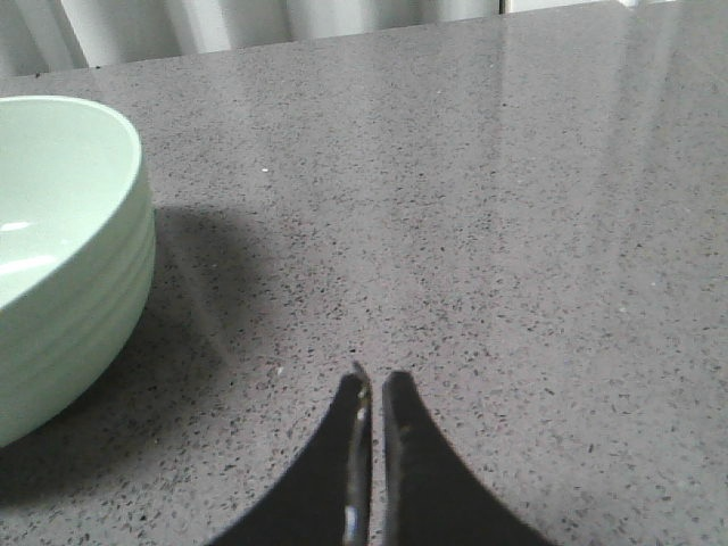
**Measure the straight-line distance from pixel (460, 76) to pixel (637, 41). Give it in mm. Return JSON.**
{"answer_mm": 164}

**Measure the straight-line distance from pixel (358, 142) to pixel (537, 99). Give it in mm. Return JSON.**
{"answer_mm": 146}

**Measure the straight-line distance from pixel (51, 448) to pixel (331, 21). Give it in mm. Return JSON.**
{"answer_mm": 495}

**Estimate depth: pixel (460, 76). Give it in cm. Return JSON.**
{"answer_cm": 48.4}

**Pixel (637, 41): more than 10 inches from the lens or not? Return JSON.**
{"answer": true}

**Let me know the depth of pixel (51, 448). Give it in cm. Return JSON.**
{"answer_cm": 24.2}

